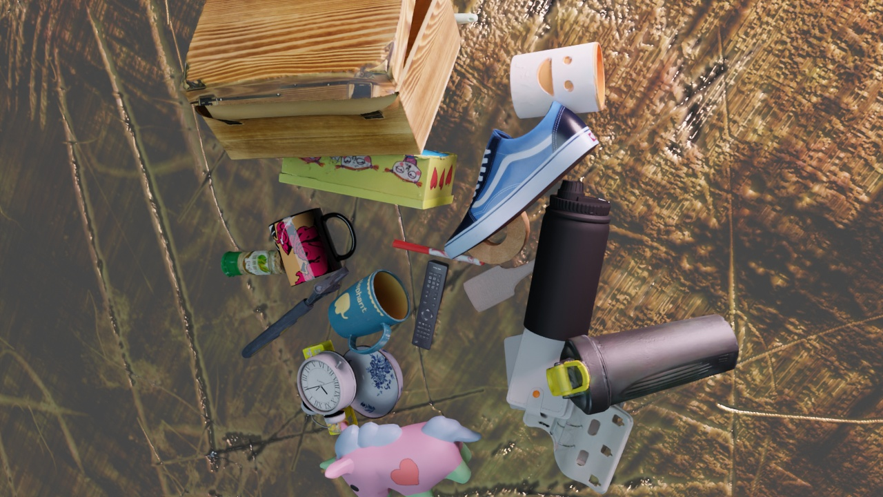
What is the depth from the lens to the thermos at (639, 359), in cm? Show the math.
Edge pixels: (565, 378), (738, 350)
Real size across the view ≈ 21.4 cm
Apparent size = sqrt((738 - 565)^2 + (378 - 350)^2) = 175 px
Focal length ≈ 630 px
Distance from the camera = focal length * real size / apparent size = 630 * 21.4 / 175 = 77.0 cm
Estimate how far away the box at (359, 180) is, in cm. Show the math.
Edge pixels: (278, 179), (453, 179)
Real size across the view ≈ 24.4 cm
Apparent size = 453 - 278 = 175 px
Distance from the camera = focal length * real size / apparent size = 630 * 24.4 / 175 = 87.8 cm
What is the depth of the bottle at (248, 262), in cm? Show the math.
Edge pixels: (220, 264), (281, 262)
Real size across the view ≈ 9.8 cm
Apparent size = sqrt((281 - 220)^2 + (264 - 262)^2) = 61 px
Distance from the camera = focal length * real size / apparent size = 630 * 9.8 / 61 = 101.2 cm
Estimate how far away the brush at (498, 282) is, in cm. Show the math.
Edge pixels: (467, 297), (534, 262)
Real size across the view ≈ 10.6 cm
Apparent size = sqrt((534 - 467)^2 + (297 - 262)^2) = 76 px
Distance from the camera = focal length * real size / apparent size = 630 * 10.6 / 76 = 87.9 cm
